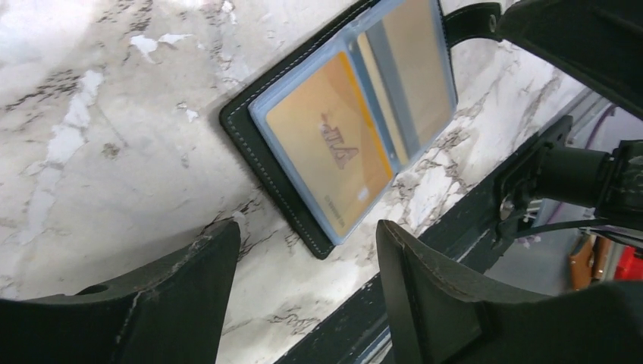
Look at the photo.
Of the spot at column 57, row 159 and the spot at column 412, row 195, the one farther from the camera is the spot at column 412, row 195.
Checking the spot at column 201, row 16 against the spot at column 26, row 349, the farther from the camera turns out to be the spot at column 201, row 16.
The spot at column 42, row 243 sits 107 mm from the camera.
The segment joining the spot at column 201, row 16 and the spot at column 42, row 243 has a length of 96 mm.
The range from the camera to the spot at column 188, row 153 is 130 mm.
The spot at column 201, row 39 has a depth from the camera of 123 mm.
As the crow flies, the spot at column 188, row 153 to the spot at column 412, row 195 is 164 mm.
